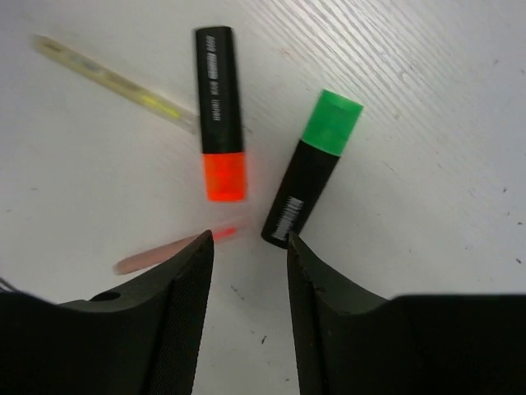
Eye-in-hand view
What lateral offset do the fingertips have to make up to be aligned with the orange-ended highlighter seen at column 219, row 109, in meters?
Left: 0.021 meters
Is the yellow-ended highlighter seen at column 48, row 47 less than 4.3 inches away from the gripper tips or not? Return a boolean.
False
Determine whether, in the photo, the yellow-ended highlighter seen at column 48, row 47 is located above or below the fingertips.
Above
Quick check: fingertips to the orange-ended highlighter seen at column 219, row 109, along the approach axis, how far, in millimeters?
85 millimeters
